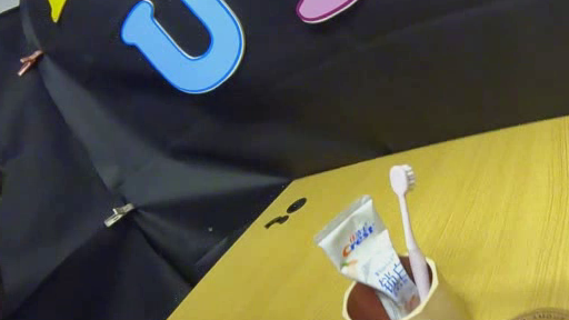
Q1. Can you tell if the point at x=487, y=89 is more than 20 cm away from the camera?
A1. yes

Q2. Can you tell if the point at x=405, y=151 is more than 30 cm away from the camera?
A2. yes

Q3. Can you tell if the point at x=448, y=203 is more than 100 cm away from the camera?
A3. no

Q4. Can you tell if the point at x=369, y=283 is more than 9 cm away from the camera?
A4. yes

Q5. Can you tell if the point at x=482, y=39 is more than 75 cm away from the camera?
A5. no

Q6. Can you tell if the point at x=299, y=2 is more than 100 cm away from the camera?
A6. no

